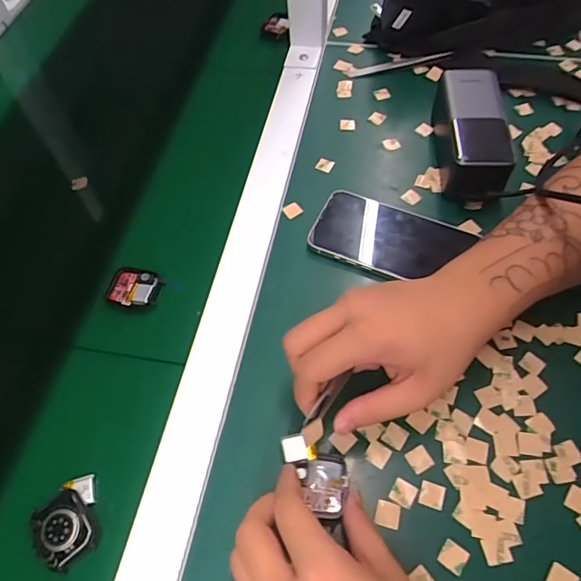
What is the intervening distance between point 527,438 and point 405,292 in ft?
0.467

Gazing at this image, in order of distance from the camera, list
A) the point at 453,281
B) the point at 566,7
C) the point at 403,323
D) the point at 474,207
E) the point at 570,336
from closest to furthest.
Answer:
1. the point at 403,323
2. the point at 453,281
3. the point at 570,336
4. the point at 474,207
5. the point at 566,7

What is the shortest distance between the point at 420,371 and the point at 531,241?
0.130 metres

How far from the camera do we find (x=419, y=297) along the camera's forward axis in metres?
0.312

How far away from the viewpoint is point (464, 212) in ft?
1.484

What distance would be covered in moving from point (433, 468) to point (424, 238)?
19.3cm

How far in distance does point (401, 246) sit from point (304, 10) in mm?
338

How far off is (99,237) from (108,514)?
2.462 ft

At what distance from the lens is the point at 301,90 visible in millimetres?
568

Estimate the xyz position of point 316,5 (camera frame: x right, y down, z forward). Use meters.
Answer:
(0.030, -0.332, 0.568)

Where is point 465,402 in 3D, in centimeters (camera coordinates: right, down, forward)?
(13.0, 8.3, 36.2)

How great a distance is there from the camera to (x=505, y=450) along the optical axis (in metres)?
0.342

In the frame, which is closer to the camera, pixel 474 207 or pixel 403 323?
pixel 403 323

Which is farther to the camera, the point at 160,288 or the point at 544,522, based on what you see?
the point at 160,288

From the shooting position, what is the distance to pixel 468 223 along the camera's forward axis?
44.9 centimetres

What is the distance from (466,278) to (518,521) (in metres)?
0.162

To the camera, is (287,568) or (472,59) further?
(472,59)

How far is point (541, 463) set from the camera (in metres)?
0.336

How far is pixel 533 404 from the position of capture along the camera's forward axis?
35.8 centimetres

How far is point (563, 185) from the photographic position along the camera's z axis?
36.9 cm

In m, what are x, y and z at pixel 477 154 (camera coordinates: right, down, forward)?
(0.161, -0.117, 0.421)

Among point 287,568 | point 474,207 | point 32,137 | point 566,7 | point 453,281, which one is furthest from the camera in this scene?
point 32,137

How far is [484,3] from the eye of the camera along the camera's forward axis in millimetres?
537
